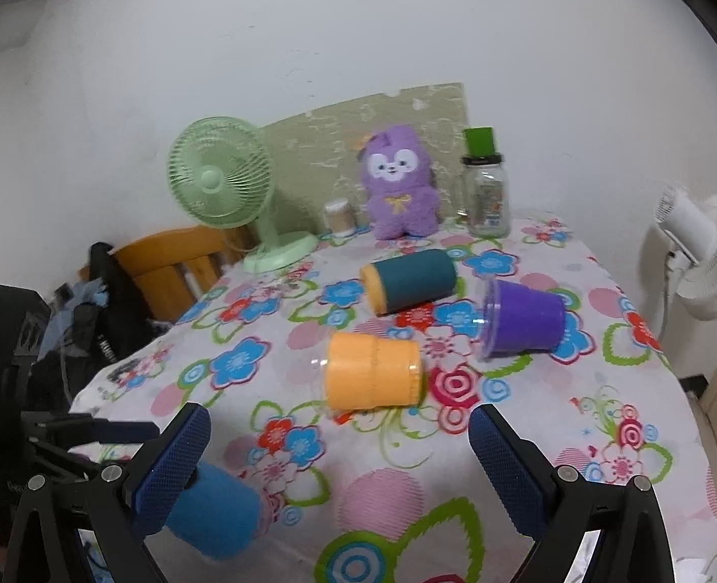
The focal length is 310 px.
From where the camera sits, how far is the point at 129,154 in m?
0.680

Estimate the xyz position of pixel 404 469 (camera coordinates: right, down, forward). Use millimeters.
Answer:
(35, 127, 196)

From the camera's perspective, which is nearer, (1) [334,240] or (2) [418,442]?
(2) [418,442]

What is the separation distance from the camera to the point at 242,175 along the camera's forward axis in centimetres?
47.9

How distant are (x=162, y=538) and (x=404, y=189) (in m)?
0.593

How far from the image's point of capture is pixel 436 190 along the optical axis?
0.616 m

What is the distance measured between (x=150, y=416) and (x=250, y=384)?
144 mm

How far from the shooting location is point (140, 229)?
2.670 feet

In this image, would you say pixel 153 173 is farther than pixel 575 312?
Yes

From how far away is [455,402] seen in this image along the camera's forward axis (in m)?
0.238

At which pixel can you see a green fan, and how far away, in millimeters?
(223, 189), 484 millimeters

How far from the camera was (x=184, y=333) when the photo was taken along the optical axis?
1.517ft

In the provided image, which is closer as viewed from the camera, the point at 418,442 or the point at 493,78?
the point at 418,442

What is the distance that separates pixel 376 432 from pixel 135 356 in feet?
2.425

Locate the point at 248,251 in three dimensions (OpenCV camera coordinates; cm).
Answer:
(-25.3, -9.5, 68.6)

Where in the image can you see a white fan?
(700, 255)

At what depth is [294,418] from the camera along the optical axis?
263 millimetres

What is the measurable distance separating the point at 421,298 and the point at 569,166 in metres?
0.488

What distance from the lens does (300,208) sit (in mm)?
707

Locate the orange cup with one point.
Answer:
[372, 371]
